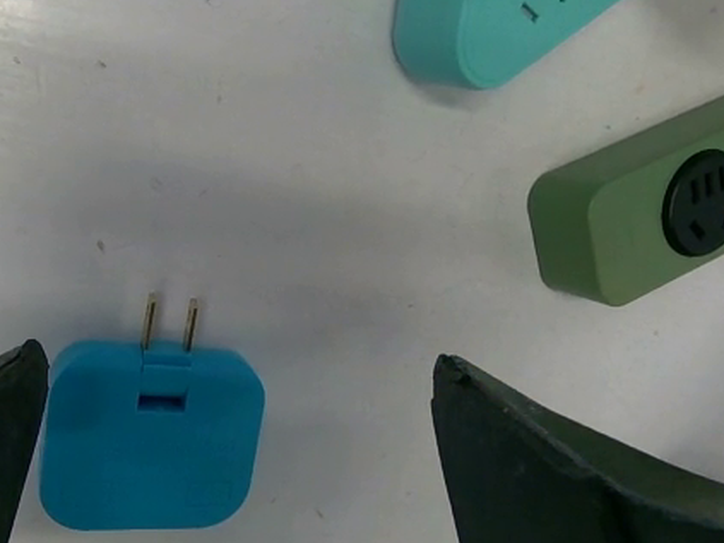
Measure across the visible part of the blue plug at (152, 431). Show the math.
Real span ≈ 7.2 cm
Edges: (152, 293), (152, 528)
Span in the image = 528 − 293 = 235 px
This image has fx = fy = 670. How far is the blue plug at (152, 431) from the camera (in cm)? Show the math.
Depth = focal length × real span / span in the image = 670 × 7.2 / 235 = 20.5 cm
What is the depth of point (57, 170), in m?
0.188
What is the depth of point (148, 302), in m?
0.204
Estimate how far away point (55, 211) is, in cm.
19.0
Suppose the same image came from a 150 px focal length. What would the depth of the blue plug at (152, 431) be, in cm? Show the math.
Depth = focal length × real span / span in the image = 150 × 7.2 / 235 = 4.6 cm
